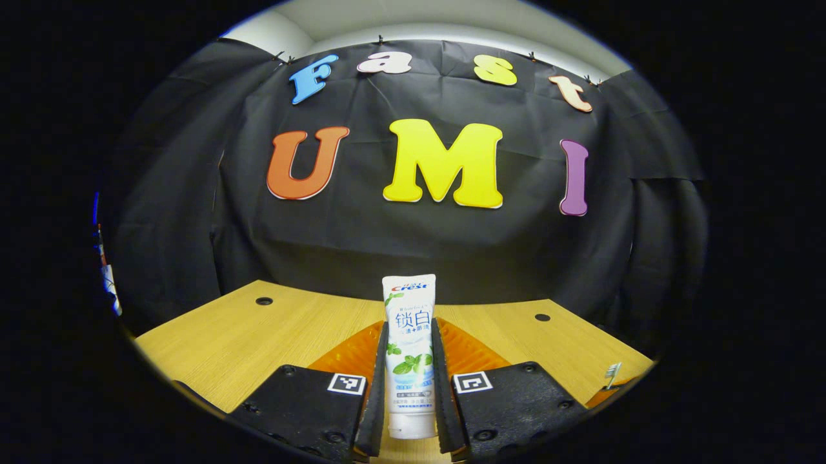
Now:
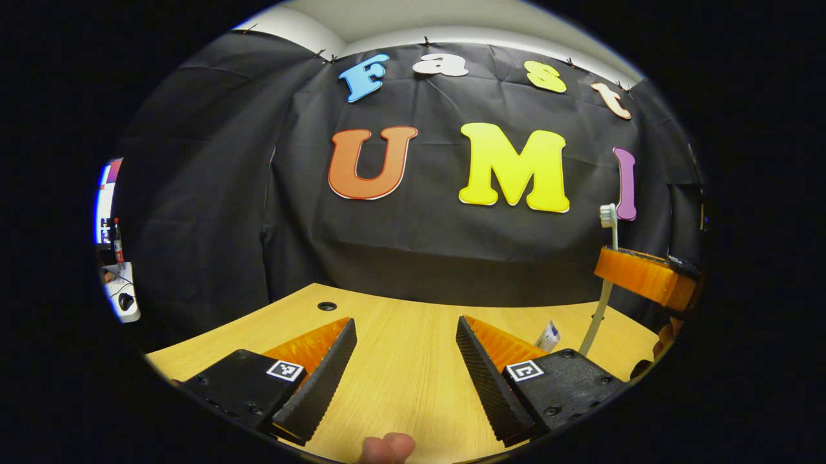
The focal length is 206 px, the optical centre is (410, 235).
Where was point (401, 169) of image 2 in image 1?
[330, 169]
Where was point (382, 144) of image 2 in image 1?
[315, 144]
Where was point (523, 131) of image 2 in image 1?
[455, 125]
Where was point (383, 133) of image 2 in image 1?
[318, 133]
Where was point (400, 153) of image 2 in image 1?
[331, 152]
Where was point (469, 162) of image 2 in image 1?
[395, 158]
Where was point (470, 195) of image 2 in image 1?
[393, 192]
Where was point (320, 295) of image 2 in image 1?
[260, 291]
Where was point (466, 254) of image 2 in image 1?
[390, 250]
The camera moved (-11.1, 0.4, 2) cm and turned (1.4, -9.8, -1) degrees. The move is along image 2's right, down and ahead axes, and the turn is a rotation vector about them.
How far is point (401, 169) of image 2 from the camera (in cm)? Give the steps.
Same point in image 1: (330, 169)
Lens distortion: too large to triangulate
Depth ≈ 57.6 cm
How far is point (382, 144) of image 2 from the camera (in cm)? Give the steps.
Same point in image 1: (315, 144)
Lens distortion: too large to triangulate
Depth ≈ 58.9 cm
